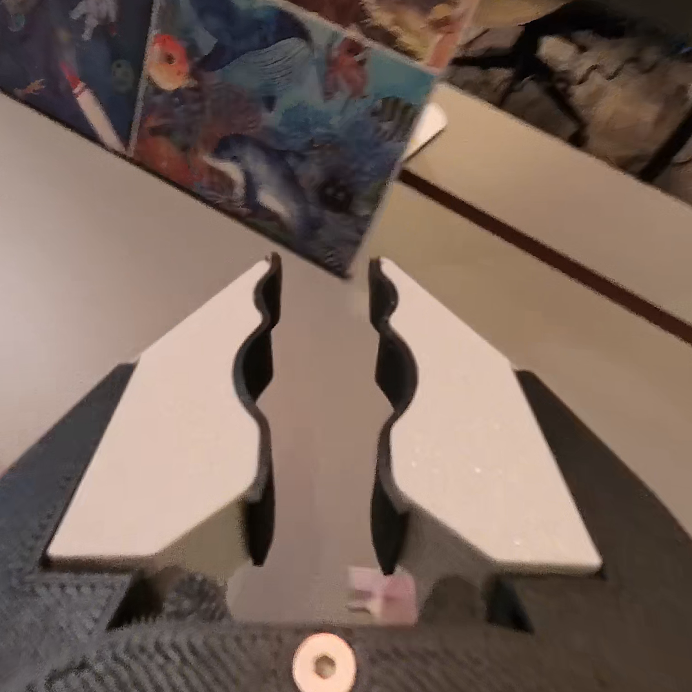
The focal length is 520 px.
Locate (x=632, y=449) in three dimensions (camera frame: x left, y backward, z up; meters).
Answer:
(-0.141, -0.267, -0.050)

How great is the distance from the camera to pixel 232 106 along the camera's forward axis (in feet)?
0.869

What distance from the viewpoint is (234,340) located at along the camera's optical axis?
0.324ft

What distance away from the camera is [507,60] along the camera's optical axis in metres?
1.954

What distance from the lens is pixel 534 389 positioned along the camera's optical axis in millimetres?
91

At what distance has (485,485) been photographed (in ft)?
0.245

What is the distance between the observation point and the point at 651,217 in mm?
409

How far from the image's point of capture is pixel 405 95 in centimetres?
23.2

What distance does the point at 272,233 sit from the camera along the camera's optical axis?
29.0cm

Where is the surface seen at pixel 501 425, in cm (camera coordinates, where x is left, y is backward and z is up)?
(-2.4, -8.4, -1.2)

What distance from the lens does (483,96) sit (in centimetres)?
199.8
